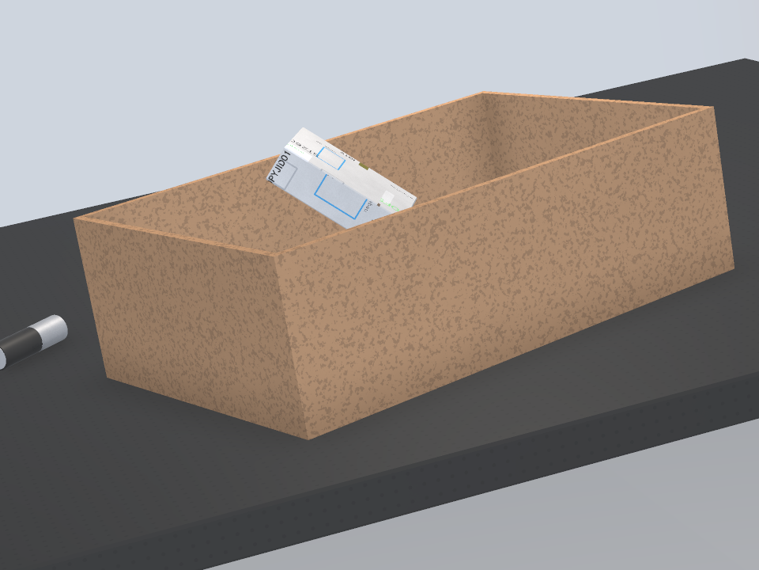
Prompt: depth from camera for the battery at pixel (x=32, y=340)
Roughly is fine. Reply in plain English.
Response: The picture puts the battery at pixel (x=32, y=340) at a depth of 1.6 meters.

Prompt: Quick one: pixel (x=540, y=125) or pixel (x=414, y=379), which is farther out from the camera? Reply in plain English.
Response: From the camera's viewpoint, the farther of pixel (x=414, y=379) and pixel (x=540, y=125) is pixel (x=540, y=125).

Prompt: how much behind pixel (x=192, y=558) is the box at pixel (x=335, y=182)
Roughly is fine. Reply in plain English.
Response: How much farther the box at pixel (x=335, y=182) is than pixel (x=192, y=558) from the camera: 0.2 meters.

